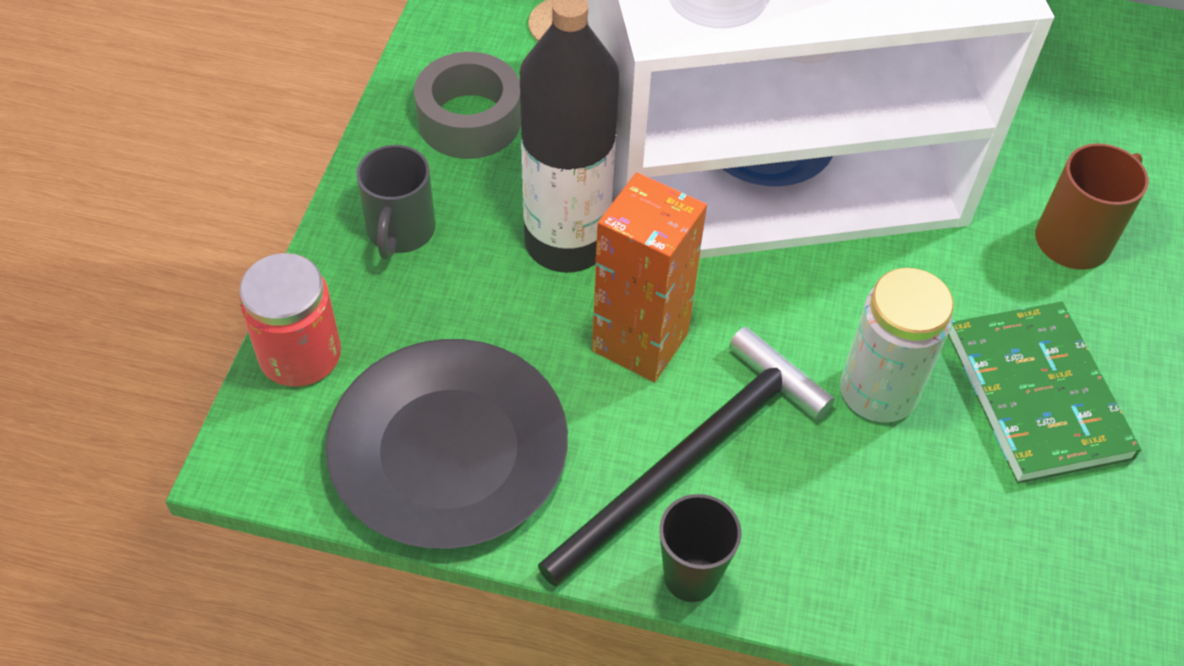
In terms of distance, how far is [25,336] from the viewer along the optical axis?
225.5 cm

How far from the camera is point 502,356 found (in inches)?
49.32

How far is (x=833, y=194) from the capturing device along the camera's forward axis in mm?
1383

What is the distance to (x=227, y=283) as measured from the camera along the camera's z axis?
2.329 metres

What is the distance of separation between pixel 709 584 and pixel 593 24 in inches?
22.35

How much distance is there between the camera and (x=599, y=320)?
123.3 centimetres

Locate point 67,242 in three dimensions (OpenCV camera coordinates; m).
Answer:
(-0.939, -0.163, 2.372)

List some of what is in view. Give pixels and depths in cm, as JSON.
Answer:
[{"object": "hammer", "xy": [692, 450], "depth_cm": 119.3}, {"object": "plate", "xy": [446, 443], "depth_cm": 121.5}]

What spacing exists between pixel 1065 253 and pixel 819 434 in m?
0.336

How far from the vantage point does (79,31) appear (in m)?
2.678

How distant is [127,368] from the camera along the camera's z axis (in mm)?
2224

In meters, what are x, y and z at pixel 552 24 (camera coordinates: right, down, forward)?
(-0.033, -0.260, 1.117)

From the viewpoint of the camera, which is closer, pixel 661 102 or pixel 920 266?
pixel 661 102

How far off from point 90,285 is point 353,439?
1.308 meters

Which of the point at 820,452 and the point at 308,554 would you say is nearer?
the point at 820,452

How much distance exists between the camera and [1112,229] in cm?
130.2

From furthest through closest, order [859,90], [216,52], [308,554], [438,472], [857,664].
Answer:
1. [216,52]
2. [308,554]
3. [859,90]
4. [438,472]
5. [857,664]

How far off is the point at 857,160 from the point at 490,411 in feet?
1.605
